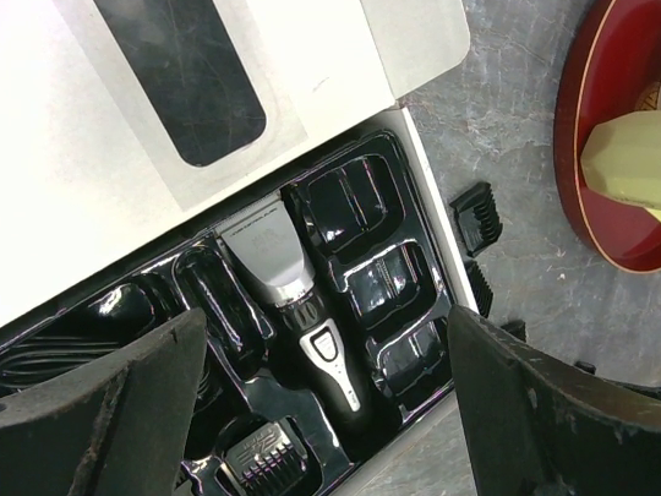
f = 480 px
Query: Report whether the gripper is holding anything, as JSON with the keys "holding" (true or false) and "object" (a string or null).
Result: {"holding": false, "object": null}
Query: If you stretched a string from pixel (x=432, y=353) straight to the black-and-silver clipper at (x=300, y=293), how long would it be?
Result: 12.2 cm
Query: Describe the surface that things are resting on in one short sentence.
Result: Things are resting on a grey, mottled surface that looks like stone or concrete.
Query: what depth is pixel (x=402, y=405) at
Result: 32.4 cm
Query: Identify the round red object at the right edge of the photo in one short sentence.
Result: It is a red bowl or dish with something pale yellow-green in it.
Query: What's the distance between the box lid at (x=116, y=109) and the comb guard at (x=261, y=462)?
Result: 20.8 cm
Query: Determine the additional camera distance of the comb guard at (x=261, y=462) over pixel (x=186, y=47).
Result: 7.6 cm
